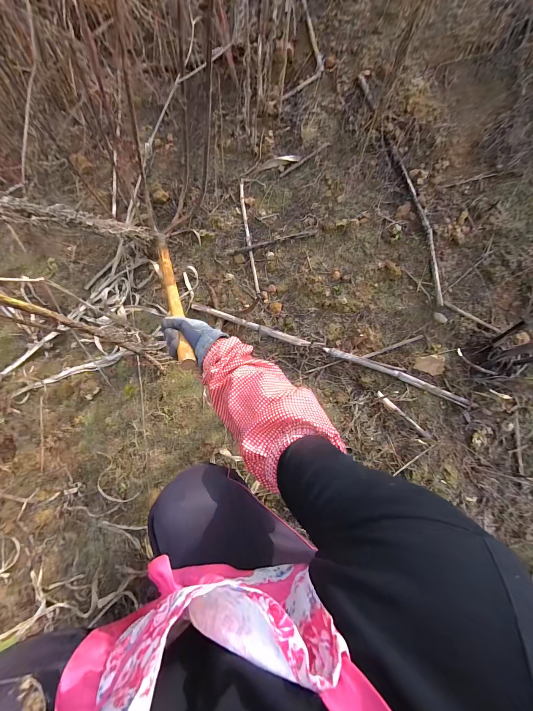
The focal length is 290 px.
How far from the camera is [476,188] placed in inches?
29.49

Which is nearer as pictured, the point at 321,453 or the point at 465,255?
the point at 321,453

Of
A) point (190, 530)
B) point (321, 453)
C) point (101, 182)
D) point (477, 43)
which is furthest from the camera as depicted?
point (101, 182)

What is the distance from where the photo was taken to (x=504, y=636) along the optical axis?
130mm

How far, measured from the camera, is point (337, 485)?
0.752ft

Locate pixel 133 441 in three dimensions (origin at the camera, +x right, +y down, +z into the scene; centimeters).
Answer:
(-33.5, 21.7, 72.8)

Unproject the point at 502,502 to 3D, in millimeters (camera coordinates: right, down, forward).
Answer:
(610, 379, 746)

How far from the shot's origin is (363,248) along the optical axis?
81.6 cm

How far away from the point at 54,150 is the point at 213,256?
0.624 m

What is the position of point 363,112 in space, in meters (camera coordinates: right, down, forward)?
(0.258, -0.648, 0.771)

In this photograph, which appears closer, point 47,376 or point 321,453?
point 321,453

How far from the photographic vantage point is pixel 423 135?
0.744m

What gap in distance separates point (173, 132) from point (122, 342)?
31.35 inches

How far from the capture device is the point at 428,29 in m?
0.705

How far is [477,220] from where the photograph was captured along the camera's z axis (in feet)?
2.403

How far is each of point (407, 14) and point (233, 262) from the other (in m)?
0.730

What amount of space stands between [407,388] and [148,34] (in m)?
1.278

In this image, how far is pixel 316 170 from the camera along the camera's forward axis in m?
0.819

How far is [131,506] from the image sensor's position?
2.211 ft

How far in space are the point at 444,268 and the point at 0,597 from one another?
1321mm

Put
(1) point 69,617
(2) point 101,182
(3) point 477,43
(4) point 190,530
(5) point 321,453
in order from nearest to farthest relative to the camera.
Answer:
(5) point 321,453, (4) point 190,530, (1) point 69,617, (3) point 477,43, (2) point 101,182

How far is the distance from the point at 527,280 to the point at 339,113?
0.657m

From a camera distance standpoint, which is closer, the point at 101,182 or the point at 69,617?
the point at 69,617
